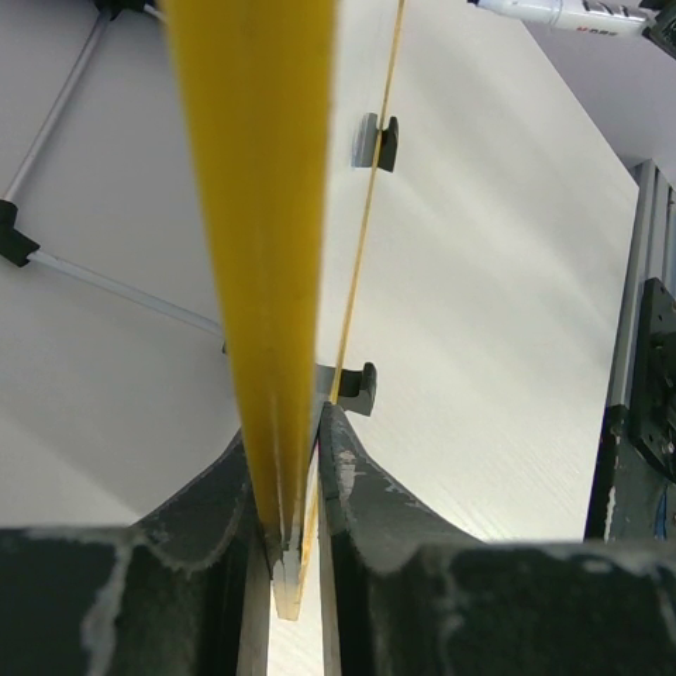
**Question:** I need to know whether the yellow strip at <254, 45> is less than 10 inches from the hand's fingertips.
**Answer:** yes

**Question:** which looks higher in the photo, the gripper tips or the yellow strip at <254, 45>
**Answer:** the yellow strip at <254, 45>

